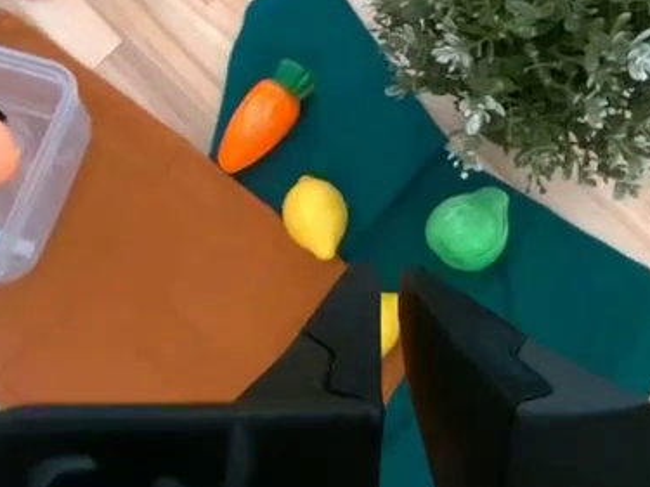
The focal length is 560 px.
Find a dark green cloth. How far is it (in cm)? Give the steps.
Location: (579, 297)
Edge pixels: (240, 38), (641, 392)
Apparent span = √((641 − 240)² + (392 − 38)²) = 535 px
Physical span ≈ 36.9 cm
Depth = focal length × physical span ÷ apparent span = 560 × 36.9 ÷ 535 = 38.6 cm
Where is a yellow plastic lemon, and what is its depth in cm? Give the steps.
Location: (314, 207)
Edge pixels: (286, 195), (342, 233)
Apparent span = √((342 − 286)² + (233 − 195)²) = 68 px
Physical span ≈ 4.6 cm
Depth = focal length × physical span ÷ apparent span = 560 × 4.6 ÷ 68 = 37.9 cm
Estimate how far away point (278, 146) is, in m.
0.417
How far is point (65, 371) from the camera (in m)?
0.396
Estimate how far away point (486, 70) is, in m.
0.252
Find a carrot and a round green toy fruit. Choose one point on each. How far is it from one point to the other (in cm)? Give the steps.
Carrot: at (267, 111), depth ≈ 39.5 cm
Round green toy fruit: at (468, 220), depth ≈ 35.0 cm
Gap across the image ≈ 14.9 cm
Depth gap = 39.5 − 35.0 = 4.5 cm
Straight-line distance = √(gap across the image² + depth gap²) = √(14.9² + 4.5²) = 15.6 cm
